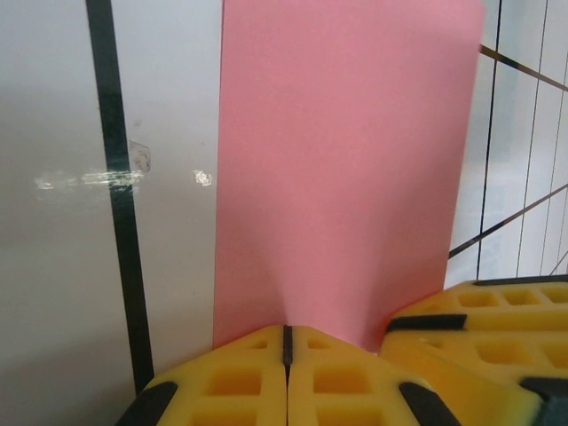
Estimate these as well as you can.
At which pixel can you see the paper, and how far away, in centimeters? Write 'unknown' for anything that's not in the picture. 346,160, 11 centimeters
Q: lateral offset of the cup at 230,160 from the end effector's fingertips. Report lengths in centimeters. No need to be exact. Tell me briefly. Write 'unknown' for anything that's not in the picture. unknown
